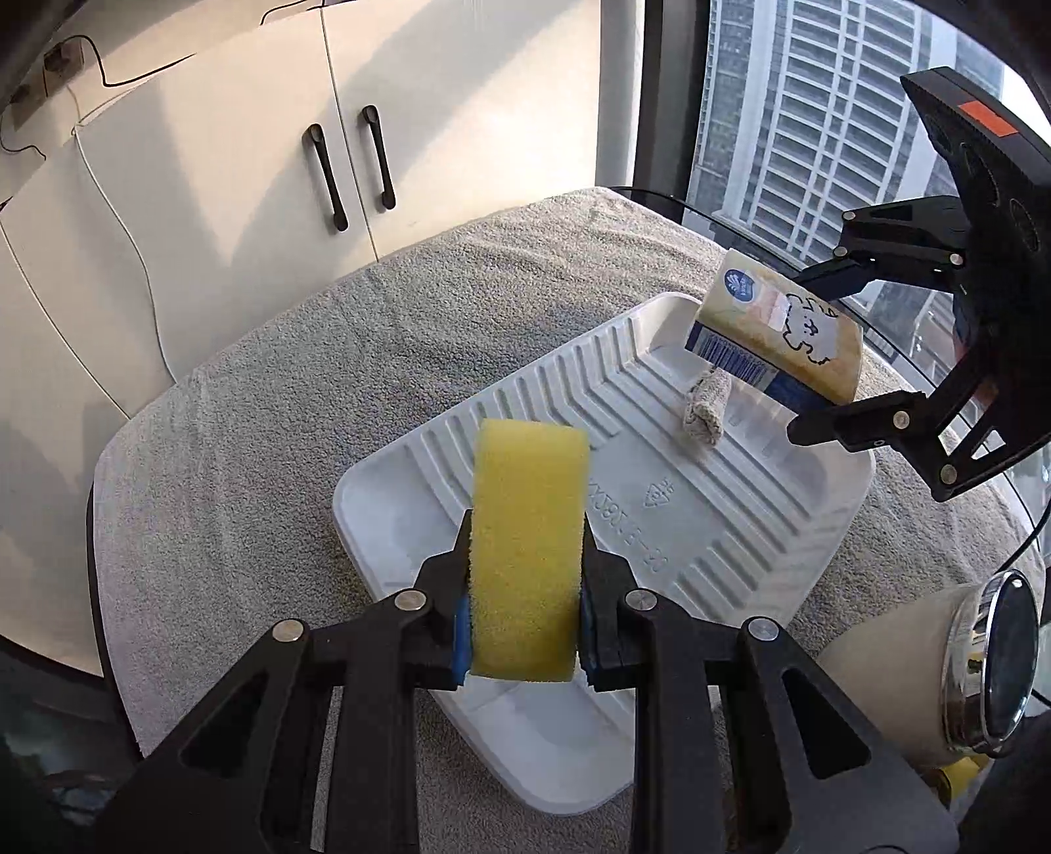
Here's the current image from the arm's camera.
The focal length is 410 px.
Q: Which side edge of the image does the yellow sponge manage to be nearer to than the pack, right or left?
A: left
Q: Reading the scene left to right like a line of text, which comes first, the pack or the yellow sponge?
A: the yellow sponge
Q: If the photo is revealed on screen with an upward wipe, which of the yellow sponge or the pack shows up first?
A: the yellow sponge
